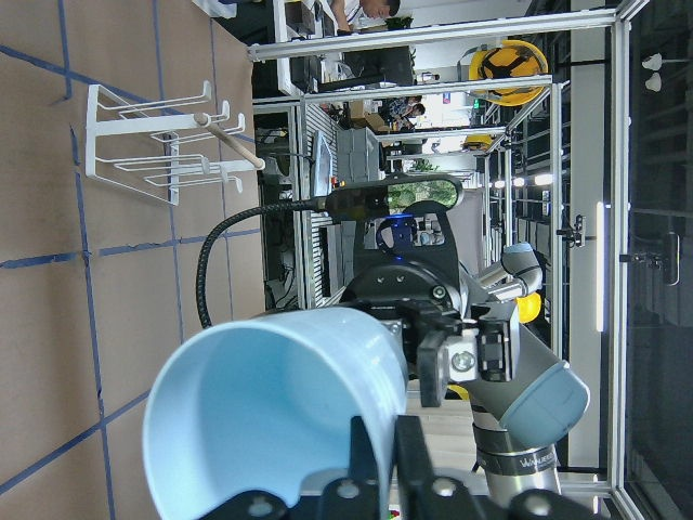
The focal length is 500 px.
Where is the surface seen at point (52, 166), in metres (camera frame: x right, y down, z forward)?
(-0.374, -0.117, 0.626)

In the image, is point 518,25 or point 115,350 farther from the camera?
point 518,25

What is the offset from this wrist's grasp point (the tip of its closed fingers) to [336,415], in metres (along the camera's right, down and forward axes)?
(-0.018, 0.005, 0.043)

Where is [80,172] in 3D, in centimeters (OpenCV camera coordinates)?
(-36.5, -11.7, 67.5)

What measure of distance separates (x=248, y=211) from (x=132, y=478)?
60.0 centimetres

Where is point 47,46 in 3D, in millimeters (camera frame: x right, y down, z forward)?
(-378, -266, 620)

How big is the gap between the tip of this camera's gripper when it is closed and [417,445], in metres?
0.03

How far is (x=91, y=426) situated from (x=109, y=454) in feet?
0.21

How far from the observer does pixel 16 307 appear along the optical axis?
0.57 metres

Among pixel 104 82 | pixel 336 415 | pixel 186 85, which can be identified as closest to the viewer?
pixel 336 415

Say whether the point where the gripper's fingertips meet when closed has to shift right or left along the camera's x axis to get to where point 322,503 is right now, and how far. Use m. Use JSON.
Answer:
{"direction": "left", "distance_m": 0.018}

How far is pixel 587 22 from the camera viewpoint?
3.762 feet

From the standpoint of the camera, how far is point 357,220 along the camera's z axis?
32.5 centimetres

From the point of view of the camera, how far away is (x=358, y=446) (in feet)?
0.45

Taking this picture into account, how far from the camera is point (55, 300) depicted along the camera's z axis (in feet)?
2.05

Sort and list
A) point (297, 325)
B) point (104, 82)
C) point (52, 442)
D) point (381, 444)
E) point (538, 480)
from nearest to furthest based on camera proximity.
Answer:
point (381, 444), point (297, 325), point (538, 480), point (52, 442), point (104, 82)

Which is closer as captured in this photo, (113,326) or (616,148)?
(113,326)

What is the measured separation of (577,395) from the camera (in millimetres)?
400

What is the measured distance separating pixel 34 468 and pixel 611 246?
4.099ft

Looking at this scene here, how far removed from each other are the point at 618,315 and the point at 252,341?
4.275 ft

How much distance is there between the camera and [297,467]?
0.19 metres

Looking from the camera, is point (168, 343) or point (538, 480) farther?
point (168, 343)

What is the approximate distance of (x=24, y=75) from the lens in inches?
22.95

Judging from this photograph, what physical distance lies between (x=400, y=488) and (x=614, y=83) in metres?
1.26

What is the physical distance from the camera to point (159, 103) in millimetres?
833

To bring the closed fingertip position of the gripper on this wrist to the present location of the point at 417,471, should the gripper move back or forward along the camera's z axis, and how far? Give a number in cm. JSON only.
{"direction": "back", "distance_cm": 3.8}

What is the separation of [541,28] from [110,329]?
1.12 metres
